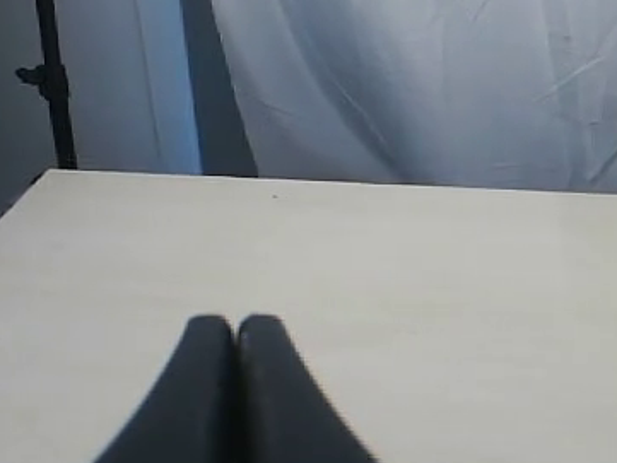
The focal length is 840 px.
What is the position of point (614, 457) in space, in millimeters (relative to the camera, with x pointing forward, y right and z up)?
(508, 169, -124)

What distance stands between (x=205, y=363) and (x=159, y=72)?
108.8cm

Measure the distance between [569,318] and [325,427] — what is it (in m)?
0.55

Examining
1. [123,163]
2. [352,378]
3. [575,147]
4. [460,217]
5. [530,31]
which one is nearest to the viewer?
[352,378]

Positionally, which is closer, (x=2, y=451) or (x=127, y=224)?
(x=2, y=451)

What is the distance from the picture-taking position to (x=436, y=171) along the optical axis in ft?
3.25

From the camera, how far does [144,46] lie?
1.13 m

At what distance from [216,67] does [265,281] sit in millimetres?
509

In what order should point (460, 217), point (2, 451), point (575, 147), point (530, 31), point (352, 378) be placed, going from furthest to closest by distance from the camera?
point (575, 147) > point (530, 31) > point (460, 217) > point (352, 378) > point (2, 451)

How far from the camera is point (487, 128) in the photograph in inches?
36.50

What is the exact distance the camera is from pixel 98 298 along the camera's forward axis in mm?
651

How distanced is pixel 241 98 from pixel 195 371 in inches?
39.23

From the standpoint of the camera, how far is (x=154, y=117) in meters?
1.19

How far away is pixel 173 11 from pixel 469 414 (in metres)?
0.72

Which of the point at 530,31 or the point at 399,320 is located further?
the point at 530,31

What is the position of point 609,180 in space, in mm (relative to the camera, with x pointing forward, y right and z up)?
(924, 314, 56)

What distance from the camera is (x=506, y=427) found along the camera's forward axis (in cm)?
52.7

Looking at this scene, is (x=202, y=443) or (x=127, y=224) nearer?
(x=202, y=443)

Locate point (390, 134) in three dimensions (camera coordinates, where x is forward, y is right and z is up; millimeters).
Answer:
(1001, 97, 115)

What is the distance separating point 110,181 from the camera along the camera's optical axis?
0.82m

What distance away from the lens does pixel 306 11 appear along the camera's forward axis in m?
0.94

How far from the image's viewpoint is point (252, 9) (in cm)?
97.9

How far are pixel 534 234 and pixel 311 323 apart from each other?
21.0 centimetres
